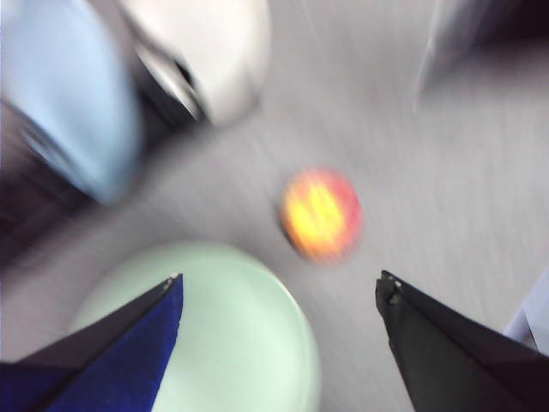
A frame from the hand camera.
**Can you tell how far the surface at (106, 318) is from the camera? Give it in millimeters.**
99 mm

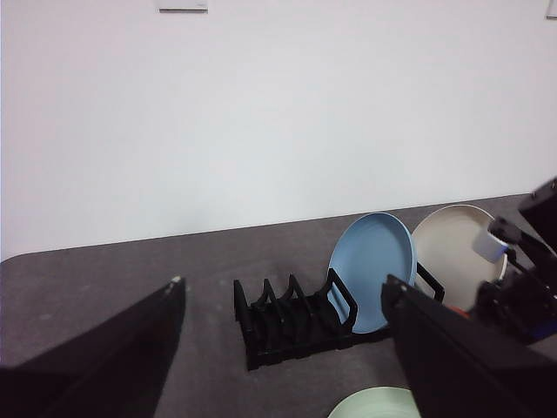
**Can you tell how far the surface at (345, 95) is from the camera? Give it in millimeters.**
870 mm

